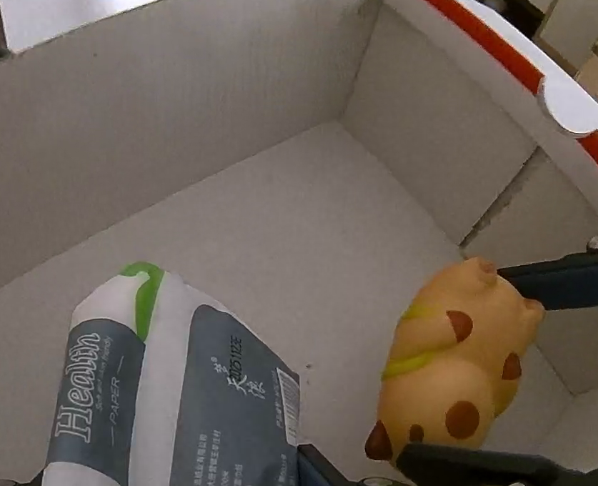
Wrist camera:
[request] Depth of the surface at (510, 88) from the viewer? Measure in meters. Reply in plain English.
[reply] The surface at (510, 88) sits about 0.208 m away.
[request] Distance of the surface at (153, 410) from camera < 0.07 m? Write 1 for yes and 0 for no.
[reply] 0
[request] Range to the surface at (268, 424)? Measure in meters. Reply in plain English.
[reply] Maybe 0.139 m.
